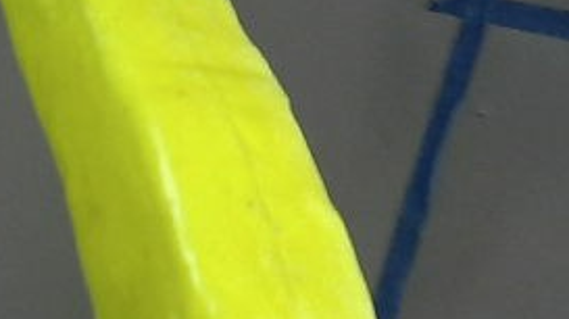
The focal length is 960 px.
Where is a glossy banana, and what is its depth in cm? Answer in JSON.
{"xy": [230, 301], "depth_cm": 12.4}
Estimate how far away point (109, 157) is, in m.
0.142
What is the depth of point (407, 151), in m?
0.354
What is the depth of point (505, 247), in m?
0.332
